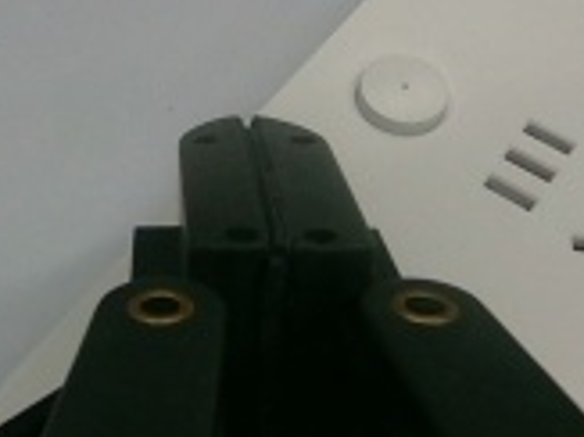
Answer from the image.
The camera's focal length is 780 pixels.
closer one (the surface at (134, 116), the surface at (238, 334)) = the surface at (238, 334)
the surface at (16, 37) → the surface at (342, 162) length = 9.5 centimeters
the surface at (503, 48) depth estimate = 13.7 centimeters
depth of the surface at (16, 37) = 17.5 centimeters
the surface at (134, 116) distance from the surface at (173, 162) = 1.5 centimeters
lens-to-surface at (184, 374) distance = 6.6 centimeters
line length the surface at (503, 48) to the surface at (184, 374) = 9.4 centimeters
depth at the surface at (342, 162) = 12.3 centimeters
